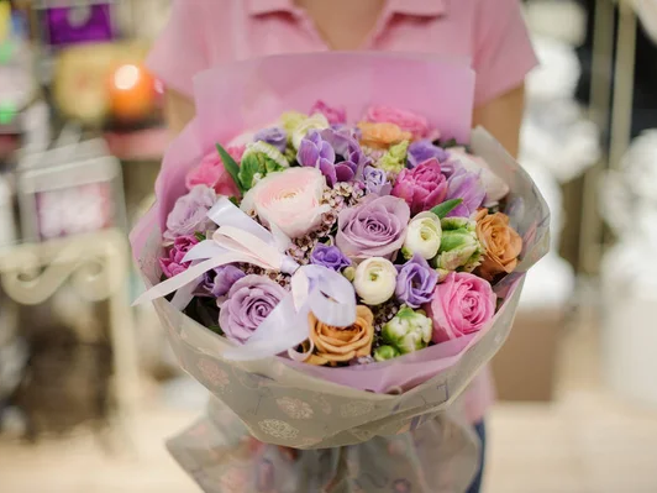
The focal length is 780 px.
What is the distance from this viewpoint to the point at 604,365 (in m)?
2.92

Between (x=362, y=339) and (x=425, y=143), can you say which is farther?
(x=425, y=143)

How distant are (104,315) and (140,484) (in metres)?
0.58

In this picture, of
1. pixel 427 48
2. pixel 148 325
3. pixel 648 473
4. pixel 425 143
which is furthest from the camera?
pixel 148 325

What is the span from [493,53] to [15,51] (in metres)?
1.83

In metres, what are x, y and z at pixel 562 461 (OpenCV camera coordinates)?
(0.75, 0.69, 2.49)

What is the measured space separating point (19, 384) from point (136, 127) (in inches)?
38.3

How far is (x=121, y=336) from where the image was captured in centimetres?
251

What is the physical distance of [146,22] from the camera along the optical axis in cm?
282

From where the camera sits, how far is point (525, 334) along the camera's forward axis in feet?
8.92

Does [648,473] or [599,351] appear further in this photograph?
[599,351]

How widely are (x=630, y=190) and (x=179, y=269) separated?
2.24 metres

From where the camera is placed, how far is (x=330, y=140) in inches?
38.2

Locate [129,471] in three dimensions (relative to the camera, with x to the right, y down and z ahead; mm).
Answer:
(-643, 725, 2513)

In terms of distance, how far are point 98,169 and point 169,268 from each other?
5.07 ft

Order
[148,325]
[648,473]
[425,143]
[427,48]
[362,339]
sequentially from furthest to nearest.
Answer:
1. [148,325]
2. [648,473]
3. [427,48]
4. [425,143]
5. [362,339]

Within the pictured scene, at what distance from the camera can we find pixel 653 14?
2435 millimetres

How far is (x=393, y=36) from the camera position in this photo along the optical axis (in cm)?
124

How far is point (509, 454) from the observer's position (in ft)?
8.32

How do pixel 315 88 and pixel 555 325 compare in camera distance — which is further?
pixel 555 325

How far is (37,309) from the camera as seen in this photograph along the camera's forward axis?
2.89 metres

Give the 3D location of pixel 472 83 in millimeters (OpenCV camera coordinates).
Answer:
(194, -220, 1049)

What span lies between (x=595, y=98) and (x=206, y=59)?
2.30 metres
